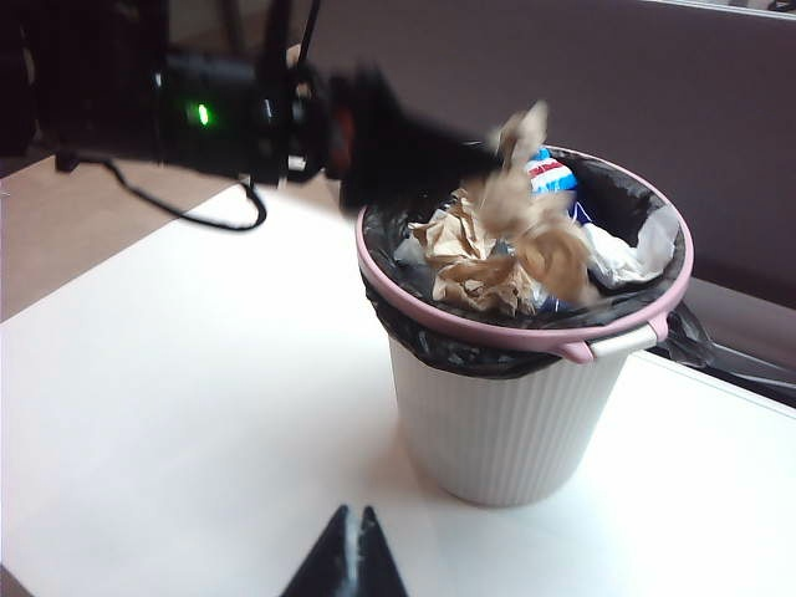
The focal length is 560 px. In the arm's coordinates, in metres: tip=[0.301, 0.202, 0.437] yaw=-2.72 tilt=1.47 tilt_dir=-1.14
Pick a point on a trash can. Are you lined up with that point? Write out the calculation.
Trash can: pixel (503, 411)
Where the gripper would land if lowered straight down: below the picture
Gap right in the picture: about 0.061 m
Gap up in the picture: about 0.225 m
Picture right, in the arm's axes = (cos(yaw), sin(yaw)) = (cos(-2.72), sin(-2.72)) = (-0.912, -0.409)
Picture up, in the arm's axes = (-sin(yaw), cos(yaw)) = (0.409, -0.912)
Move = gap right * picture right + gap up * picture up = 0.061 * (-0.912, -0.409) + 0.225 * (0.409, -0.912) = (0.036, -0.230) m
Goal = tip + move = (0.301, 0.202) + (0.036, -0.230) = (0.337, -0.028) m
Distance to move = sqrt(0.036^2 + (-0.230)^2) = 0.233 m
Lined up (within 0.02 m)? 0.233 >= 0.02, so no
